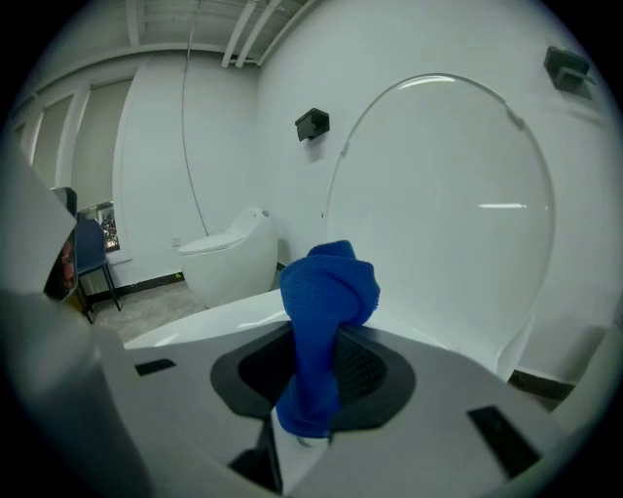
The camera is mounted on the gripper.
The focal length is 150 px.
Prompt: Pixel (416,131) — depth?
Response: 16.1 cm

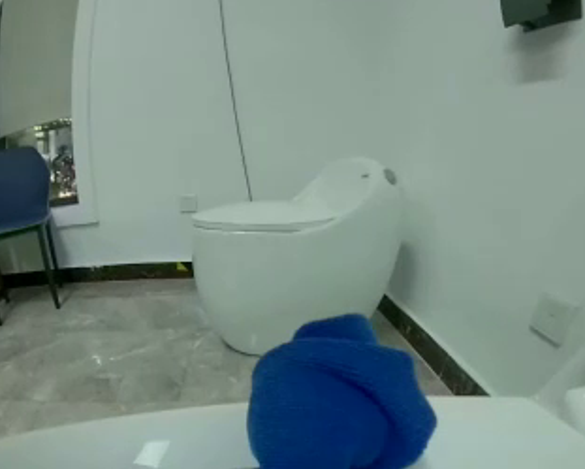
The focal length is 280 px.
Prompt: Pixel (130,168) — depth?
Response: 143.3 cm

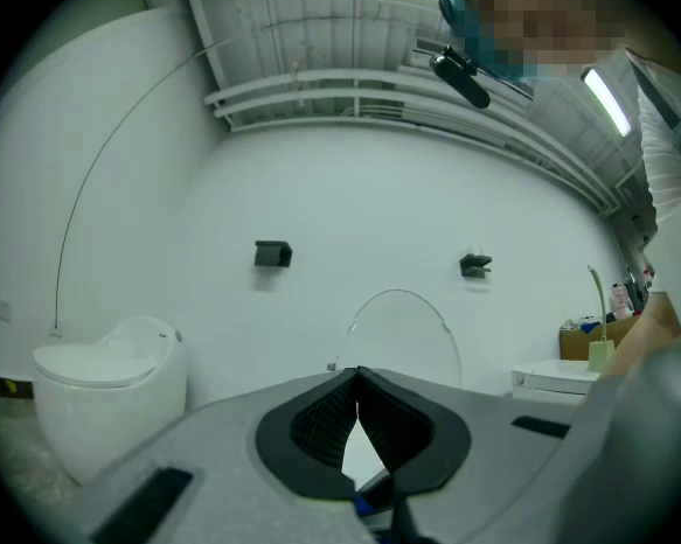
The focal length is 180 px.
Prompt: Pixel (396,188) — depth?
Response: 111.6 cm

